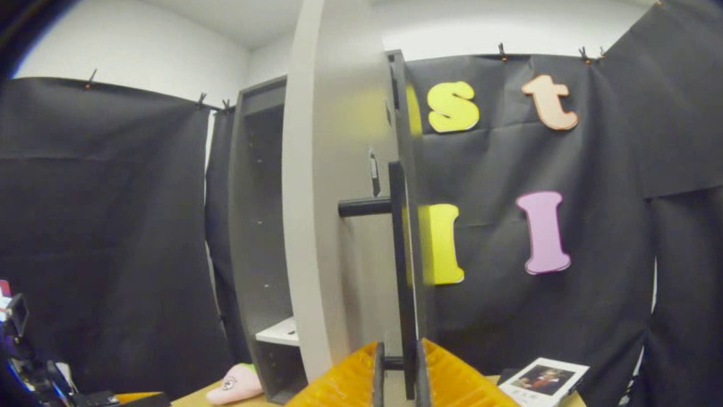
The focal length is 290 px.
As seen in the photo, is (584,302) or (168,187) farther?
(168,187)

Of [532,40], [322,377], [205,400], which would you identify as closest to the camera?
[322,377]

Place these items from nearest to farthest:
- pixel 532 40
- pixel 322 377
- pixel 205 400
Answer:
1. pixel 322 377
2. pixel 205 400
3. pixel 532 40

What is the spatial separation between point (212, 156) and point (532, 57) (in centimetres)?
153.3

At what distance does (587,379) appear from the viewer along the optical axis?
61.2 centimetres

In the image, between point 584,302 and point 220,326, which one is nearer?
point 584,302

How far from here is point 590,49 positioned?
769 millimetres

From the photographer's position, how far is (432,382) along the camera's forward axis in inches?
3.44

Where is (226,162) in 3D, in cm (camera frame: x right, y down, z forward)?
(-63.9, -23.2, 124.4)

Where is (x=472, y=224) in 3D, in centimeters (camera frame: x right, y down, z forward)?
(36.8, 7.4, 90.2)

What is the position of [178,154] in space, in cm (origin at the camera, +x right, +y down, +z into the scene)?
(-85.1, -27.9, 111.9)

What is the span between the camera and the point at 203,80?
5.029 feet

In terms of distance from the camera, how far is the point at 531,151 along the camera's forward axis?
86.5 centimetres

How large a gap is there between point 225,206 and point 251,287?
713 mm

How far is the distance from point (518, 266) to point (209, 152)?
1460 mm

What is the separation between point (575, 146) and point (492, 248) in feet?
1.720

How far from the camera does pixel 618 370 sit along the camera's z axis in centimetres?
55.8

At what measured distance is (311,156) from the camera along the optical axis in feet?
0.442

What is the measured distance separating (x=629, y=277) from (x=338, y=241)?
106.8 centimetres

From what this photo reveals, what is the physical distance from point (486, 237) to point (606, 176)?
52.1cm

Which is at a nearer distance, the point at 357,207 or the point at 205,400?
the point at 357,207

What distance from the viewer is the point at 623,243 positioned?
0.663 meters

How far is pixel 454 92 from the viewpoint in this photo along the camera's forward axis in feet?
3.284
